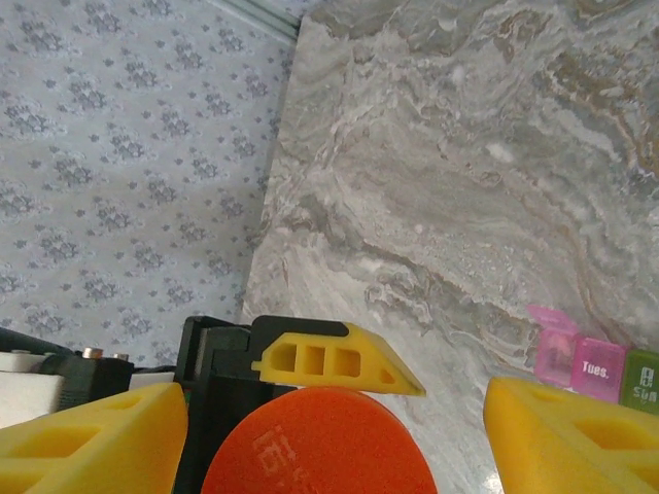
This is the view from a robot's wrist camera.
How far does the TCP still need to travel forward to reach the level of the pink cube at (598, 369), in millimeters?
146

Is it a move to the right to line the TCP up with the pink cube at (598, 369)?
yes

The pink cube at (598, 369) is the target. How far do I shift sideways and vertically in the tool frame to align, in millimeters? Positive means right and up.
[188, -125]

